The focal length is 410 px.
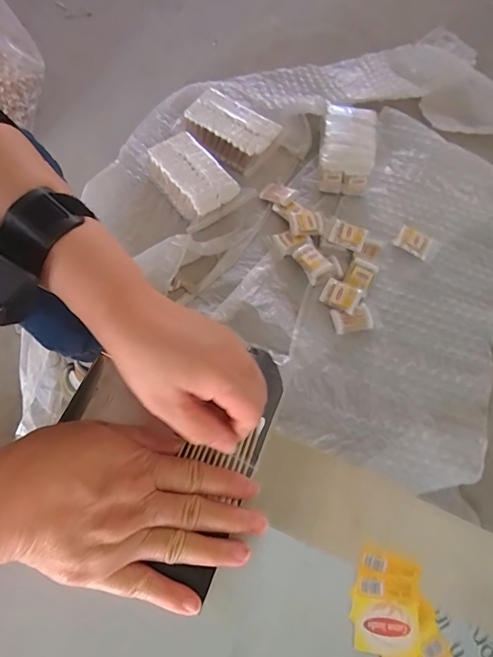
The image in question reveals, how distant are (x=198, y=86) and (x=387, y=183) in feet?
1.696

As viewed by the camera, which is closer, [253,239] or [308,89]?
[253,239]

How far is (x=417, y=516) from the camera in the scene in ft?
0.986

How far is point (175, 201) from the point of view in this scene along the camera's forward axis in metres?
0.889

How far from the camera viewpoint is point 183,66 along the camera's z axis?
4.260 feet

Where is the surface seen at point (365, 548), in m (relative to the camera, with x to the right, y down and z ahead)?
(0.080, 0.148, 0.295)

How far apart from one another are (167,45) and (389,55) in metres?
0.688

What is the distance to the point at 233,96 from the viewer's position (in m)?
1.013

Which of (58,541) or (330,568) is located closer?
(58,541)

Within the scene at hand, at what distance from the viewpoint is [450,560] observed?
0.968ft

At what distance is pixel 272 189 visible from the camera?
0.920 metres

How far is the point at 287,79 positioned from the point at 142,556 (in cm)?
116.3

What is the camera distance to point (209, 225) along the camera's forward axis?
35.53 inches

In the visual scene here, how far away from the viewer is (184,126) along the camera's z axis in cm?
94.4

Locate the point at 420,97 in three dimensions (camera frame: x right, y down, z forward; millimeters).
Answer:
(441, -591, 1056)

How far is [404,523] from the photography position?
300 mm

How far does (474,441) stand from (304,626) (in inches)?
24.70

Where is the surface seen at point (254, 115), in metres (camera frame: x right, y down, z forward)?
(0.017, -0.492, 0.929)

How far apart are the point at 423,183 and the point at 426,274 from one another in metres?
0.239

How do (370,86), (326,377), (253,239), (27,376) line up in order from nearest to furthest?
(27,376) < (326,377) < (253,239) < (370,86)

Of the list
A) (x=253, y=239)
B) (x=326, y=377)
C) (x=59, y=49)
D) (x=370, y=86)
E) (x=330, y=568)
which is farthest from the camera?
(x=59, y=49)

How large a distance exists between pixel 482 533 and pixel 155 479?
227 millimetres

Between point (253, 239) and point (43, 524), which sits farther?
point (253, 239)
